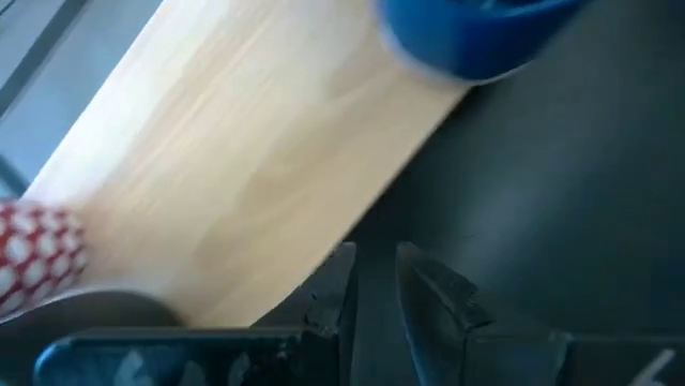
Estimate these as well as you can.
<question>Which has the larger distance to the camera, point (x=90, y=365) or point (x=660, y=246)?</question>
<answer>point (x=660, y=246)</answer>
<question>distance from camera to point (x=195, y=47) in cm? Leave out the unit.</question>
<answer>22.9</answer>
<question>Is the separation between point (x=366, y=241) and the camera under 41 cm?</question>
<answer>yes</answer>
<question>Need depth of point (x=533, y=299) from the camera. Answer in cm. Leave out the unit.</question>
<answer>24.3</answer>
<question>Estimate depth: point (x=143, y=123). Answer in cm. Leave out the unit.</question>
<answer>23.4</answer>
